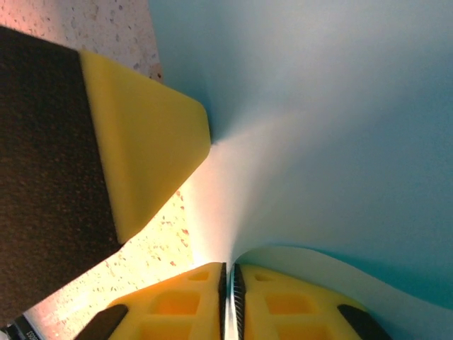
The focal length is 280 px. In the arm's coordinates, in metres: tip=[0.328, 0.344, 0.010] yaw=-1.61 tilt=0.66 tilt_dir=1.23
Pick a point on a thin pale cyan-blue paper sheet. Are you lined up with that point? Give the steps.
Thin pale cyan-blue paper sheet: pixel (326, 95)
Where the gripper would land, going straight down: (234, 273)
Offset right in the picture ≈ 0.028 m
Offset up in the picture ≈ 0.058 m
Picture right, in the arm's axes = (cos(yaw), sin(yaw)) = (cos(-1.61), sin(-1.61)) = (-0.039, -0.999)
Picture up, in the arm's axes = (-sin(yaw), cos(yaw)) = (0.999, -0.039)
Move = offset right × picture right + offset up × picture up = 0.028 × (-0.039, -0.999) + 0.058 × (0.999, -0.039) = (0.057, -0.030) m
New position = tip + move = (0.328, 0.344) + (0.057, -0.030) = (0.385, 0.314) m
Distance to move = √(0.057² + (-0.030)²) = 0.064 m
Lined up (within 0.02 m)? 0.064 ≥ 0.02, so no
